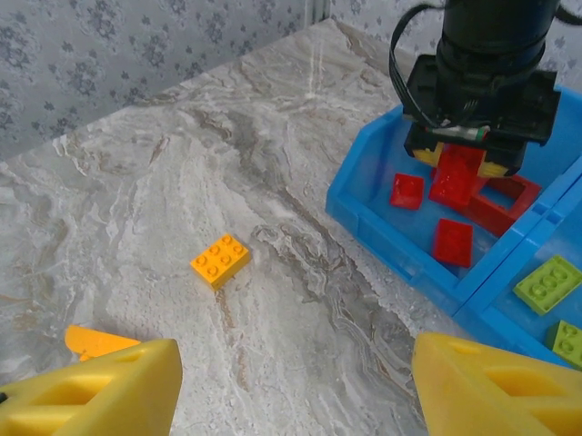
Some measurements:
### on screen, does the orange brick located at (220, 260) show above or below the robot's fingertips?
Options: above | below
above

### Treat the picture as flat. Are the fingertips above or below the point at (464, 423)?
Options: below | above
above

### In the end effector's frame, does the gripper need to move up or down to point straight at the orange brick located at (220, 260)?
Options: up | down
down

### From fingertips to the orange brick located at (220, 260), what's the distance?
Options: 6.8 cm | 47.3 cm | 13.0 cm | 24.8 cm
24.8 cm

